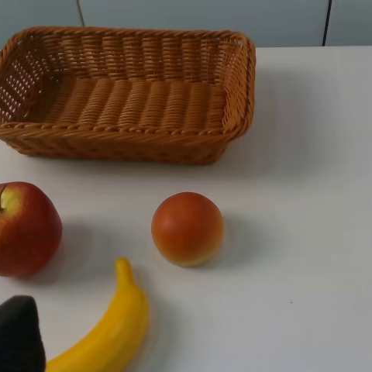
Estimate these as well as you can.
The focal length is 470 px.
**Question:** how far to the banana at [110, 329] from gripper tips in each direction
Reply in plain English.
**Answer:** 7.0 cm to the left, 16.2 cm down and 19.0 cm forward in the hand's frame.

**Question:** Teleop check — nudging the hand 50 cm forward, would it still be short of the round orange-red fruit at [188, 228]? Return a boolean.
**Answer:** false

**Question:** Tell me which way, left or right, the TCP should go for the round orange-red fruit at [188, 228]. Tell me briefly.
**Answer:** Easy: left.

